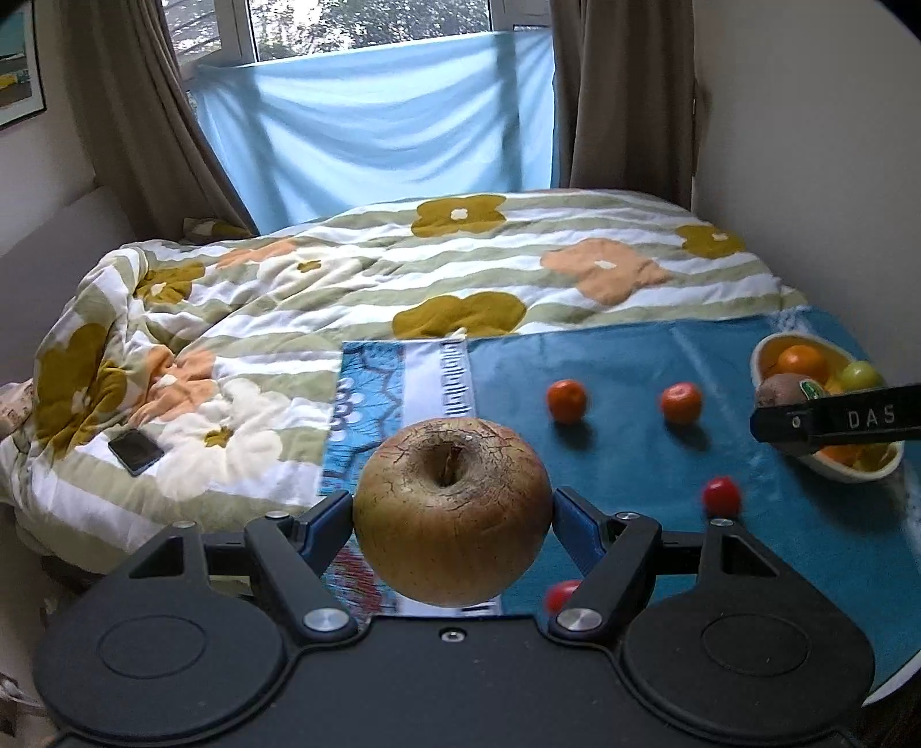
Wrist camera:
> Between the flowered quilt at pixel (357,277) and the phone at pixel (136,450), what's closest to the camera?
phone
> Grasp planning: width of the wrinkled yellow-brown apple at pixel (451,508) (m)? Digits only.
0.062
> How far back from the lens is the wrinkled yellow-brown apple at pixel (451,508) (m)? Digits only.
0.119
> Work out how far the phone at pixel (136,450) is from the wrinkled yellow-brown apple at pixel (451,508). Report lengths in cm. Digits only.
78.0
